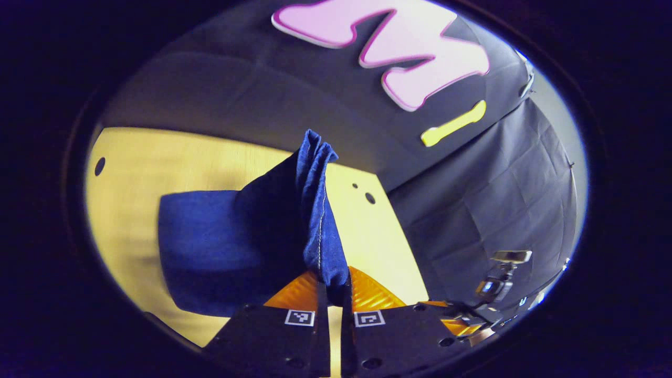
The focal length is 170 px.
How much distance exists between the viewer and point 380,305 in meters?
0.06

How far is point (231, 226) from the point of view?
0.17 m

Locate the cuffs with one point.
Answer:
(315, 172)
